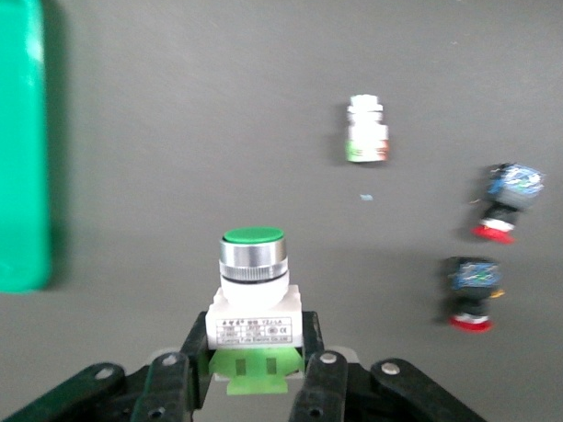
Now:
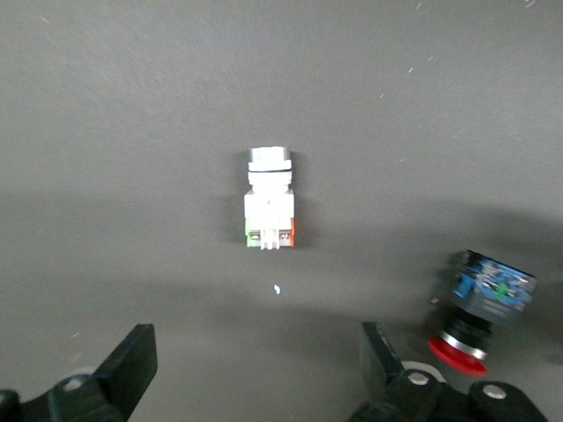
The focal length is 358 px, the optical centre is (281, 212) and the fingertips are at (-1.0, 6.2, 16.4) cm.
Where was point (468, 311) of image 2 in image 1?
[499, 200]
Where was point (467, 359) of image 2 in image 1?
[498, 233]
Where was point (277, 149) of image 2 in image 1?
[371, 97]
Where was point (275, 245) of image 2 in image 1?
[370, 158]
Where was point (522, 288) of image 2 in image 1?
[536, 181]
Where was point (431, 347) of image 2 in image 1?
[473, 231]
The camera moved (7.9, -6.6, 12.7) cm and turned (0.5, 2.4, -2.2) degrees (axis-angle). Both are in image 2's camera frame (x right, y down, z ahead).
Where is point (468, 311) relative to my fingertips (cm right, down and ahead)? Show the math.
Match in image 1: (499, 200)
Lens distortion: small
Corrected for the turn = (499, 200) rotated by (-0.5, -2.4, 2.2) degrees = (479, 211)
Parallax in y = 211 - 311 = -100 px
Pixels from centre = 211 - 212 = -1 px
Depth = (focal length * move down - pixels from centre * move ahead) / parallax = (358 * (-6.6) - (-1) * 12.7) / (-100) = (-2362.8 - (-12.7)) / (-100) = -2350.1 / (-100) = 23.5 cm
Right of the camera ≈ 12.4 cm
Down from the camera ≈ 6.6 cm
Offset = (right, down, depth) - fingertips = (12.4, 6.6, 23.5) - (-1.0, 6.2, 16.4) = (13.4, 0.4, 7.1) cm
Between the fingers? no
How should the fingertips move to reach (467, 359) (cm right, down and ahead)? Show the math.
Match in image 1: (498, 233)
Lens distortion: small
Corrected for the turn = (498, 233) rotated by (-0.5, -2.4, 2.2) degrees = (477, 243)
Parallax in y = 243 - 359 = -116 px
Pixels from centre = 243 - 212 = 31 px
Depth = (focal length * move down - pixels from centre * move ahead) / parallax = (358 * (-6.6) - 31 * 12.7) / (-116) = (-2362.8 - 393.7) / (-116) = -2756.5 / (-116) = 23.8 cm
Right of the camera ≈ 12.6 cm
Down from the camera ≈ 9.8 cm
Offset = (right, down, depth) - fingertips = (12.6, 9.8, 23.8) - (-1.0, 6.2, 16.4) = (13.6, 3.6, 7.4) cm
Between the fingers? no
